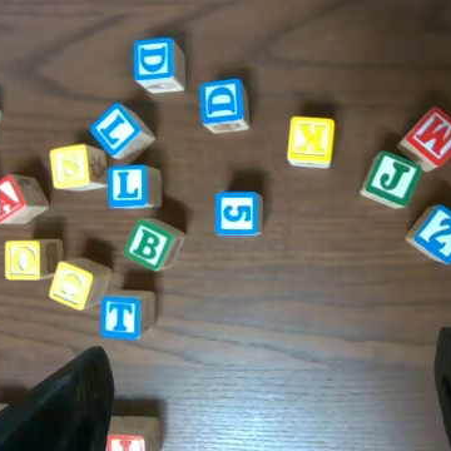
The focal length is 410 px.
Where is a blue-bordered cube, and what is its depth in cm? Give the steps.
Location: (159, 63)
Edge pixels: (159, 38), (159, 93)
Apparent span = 93 - 38 = 55 px
Real span: about 3.9 cm
Depth = focal length * real span / apparent span = 410 * 3.9 / 55 = 29.1 cm
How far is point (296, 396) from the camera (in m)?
0.310
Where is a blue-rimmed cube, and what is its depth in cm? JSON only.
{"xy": [441, 236], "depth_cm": 26.6}
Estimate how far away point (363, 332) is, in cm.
30.3
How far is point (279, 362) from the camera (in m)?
0.312
